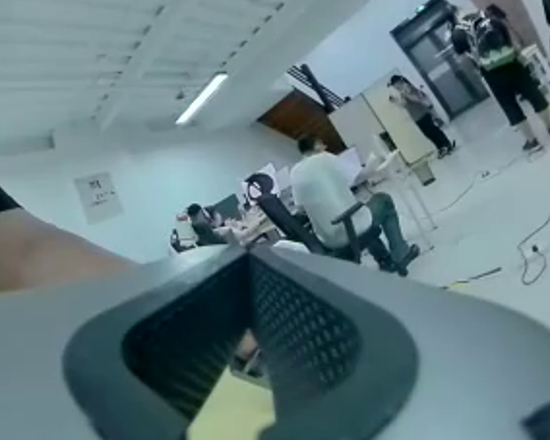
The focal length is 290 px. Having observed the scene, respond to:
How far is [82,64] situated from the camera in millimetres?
2252

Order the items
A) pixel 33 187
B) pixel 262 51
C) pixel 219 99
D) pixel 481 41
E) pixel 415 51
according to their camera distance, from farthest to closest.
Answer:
pixel 415 51
pixel 219 99
pixel 262 51
pixel 33 187
pixel 481 41

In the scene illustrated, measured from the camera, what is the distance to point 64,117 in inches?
117.74

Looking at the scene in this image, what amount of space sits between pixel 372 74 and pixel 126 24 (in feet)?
21.431

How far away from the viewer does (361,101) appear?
17.919ft

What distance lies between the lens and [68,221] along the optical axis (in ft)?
10.150

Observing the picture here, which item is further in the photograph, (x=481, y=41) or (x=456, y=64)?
(x=456, y=64)

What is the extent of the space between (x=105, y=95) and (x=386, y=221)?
3.358 m

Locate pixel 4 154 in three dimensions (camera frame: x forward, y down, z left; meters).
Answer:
(2.682, -0.515, 3.226)

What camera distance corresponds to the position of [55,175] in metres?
3.058

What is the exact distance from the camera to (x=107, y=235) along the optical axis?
11.105 ft

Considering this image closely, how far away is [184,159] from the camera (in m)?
4.449

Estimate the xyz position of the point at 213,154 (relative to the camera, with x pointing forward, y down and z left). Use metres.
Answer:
(4.882, -1.087, 1.041)

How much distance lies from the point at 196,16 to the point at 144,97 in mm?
1545

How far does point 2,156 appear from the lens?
266.7 centimetres

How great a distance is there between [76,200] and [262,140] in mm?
3713

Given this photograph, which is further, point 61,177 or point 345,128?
point 345,128

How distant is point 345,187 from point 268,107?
3.846m

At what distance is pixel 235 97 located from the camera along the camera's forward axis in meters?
4.533

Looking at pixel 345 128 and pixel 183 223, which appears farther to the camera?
pixel 345 128

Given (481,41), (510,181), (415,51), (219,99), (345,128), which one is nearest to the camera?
(481,41)

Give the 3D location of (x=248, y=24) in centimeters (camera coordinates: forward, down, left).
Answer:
(301.1, -234.7, 29.3)

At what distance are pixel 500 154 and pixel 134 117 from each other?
191.84 inches
